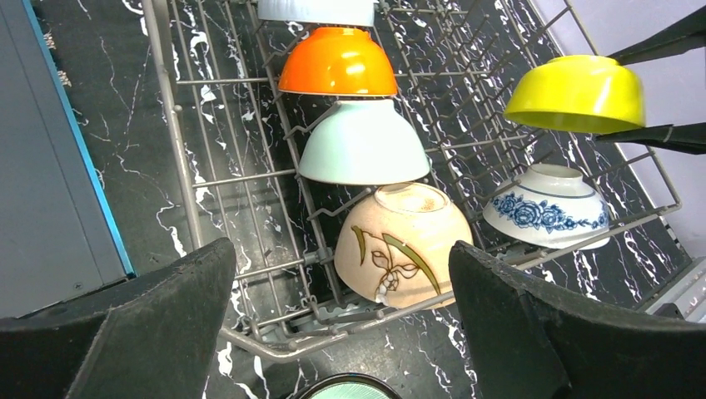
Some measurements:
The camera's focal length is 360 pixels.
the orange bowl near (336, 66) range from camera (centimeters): 30.9
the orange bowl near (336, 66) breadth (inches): 3.7
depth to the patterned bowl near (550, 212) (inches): 12.7
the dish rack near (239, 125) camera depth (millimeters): 389
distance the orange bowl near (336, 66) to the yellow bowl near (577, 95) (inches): 7.6
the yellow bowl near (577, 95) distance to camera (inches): 10.9
